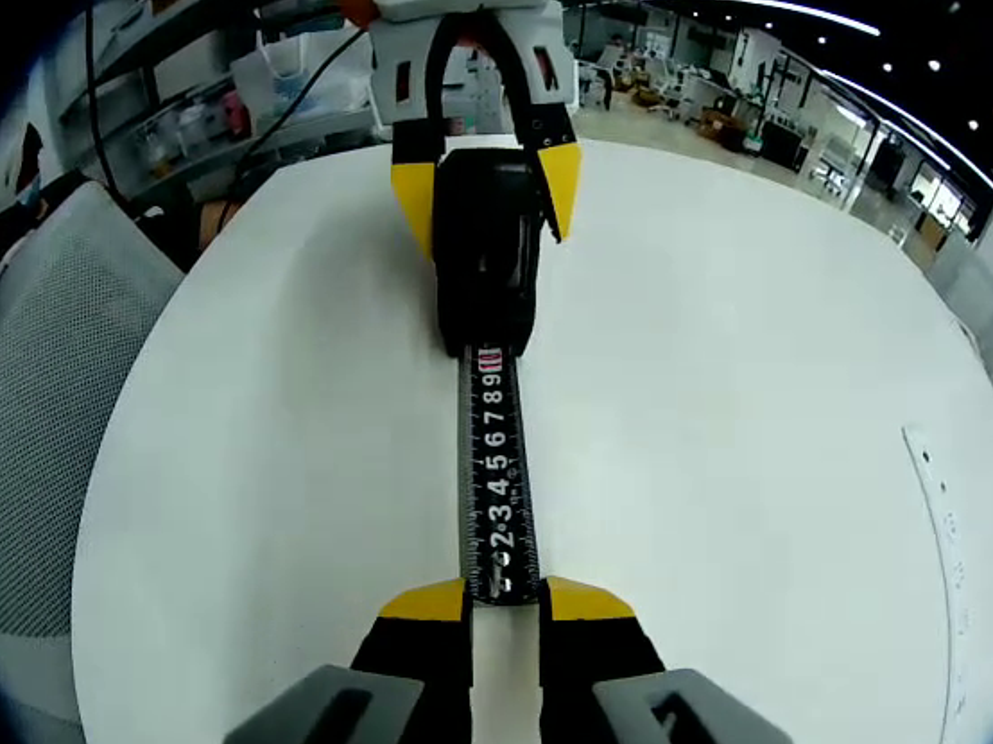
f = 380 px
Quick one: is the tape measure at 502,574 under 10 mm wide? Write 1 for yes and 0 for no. 0
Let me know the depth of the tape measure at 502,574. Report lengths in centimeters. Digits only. 11.8
